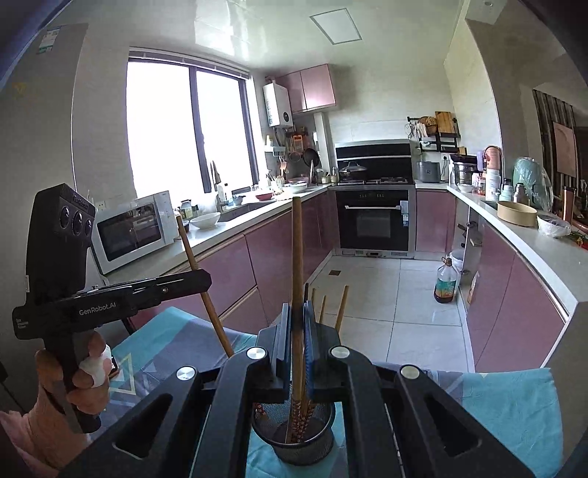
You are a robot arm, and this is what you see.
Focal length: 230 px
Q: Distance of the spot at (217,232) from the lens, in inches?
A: 40.3 inches
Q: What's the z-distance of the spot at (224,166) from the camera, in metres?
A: 1.901 metres
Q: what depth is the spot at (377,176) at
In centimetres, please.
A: 226.4 centimetres
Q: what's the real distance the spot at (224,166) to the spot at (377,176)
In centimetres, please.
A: 160.4 centimetres
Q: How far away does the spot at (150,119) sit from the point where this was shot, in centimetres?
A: 111.4 centimetres
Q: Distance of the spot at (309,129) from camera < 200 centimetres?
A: No
